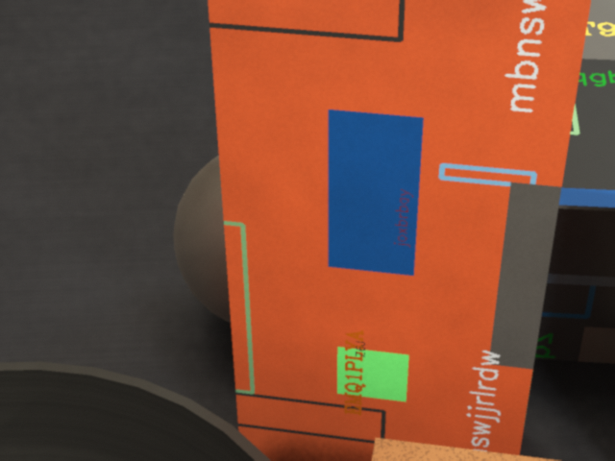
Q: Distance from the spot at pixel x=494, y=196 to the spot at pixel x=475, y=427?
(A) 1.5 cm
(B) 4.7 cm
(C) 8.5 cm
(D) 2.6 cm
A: (C)
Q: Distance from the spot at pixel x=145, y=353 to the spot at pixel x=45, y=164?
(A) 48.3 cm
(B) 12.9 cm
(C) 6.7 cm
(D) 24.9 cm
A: (B)
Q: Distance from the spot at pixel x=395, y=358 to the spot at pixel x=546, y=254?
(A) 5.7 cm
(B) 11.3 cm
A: (A)
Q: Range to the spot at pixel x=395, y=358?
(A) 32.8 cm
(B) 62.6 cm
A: (A)
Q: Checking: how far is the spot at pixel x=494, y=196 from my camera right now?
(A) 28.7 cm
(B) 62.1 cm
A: (A)
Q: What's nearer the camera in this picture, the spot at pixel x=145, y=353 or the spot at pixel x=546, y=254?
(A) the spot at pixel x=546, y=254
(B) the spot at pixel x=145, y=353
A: (A)
